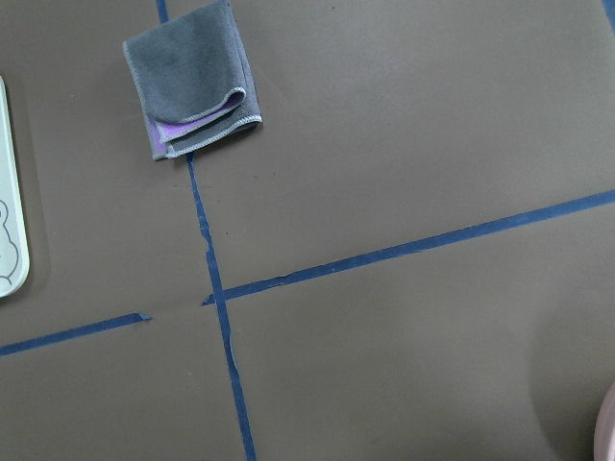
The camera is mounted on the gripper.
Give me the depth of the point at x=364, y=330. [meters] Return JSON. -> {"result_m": 0.394}
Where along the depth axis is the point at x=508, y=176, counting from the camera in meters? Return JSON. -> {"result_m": 0.381}
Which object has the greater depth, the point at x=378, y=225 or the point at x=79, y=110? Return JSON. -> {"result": "point at x=79, y=110"}
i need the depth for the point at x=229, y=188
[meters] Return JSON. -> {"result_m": 0.435}
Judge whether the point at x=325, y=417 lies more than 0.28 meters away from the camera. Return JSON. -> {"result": true}
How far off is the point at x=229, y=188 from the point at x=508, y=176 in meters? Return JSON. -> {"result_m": 0.255}
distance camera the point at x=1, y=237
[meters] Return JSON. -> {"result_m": 0.483}
